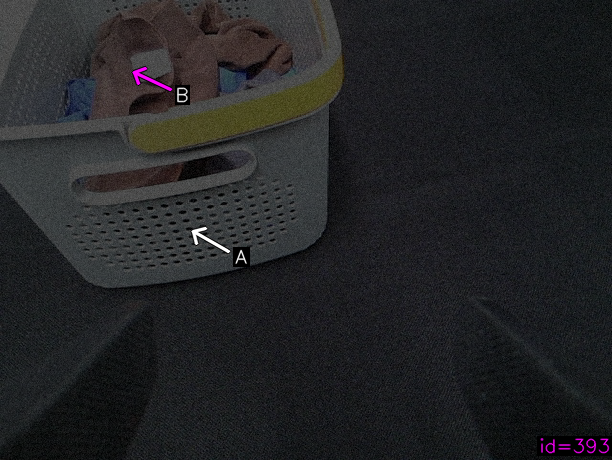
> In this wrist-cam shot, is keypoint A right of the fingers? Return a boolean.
false
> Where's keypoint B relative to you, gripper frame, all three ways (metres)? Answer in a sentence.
My fingers reach keypoint B once I move 0.159 m left, 0.032 m up and 0.381 m forward.
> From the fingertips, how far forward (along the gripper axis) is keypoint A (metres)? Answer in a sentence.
Ignoring sideways offset, keypoint A is ahead of the fingertips along the gripper's axis by 0.239 m.
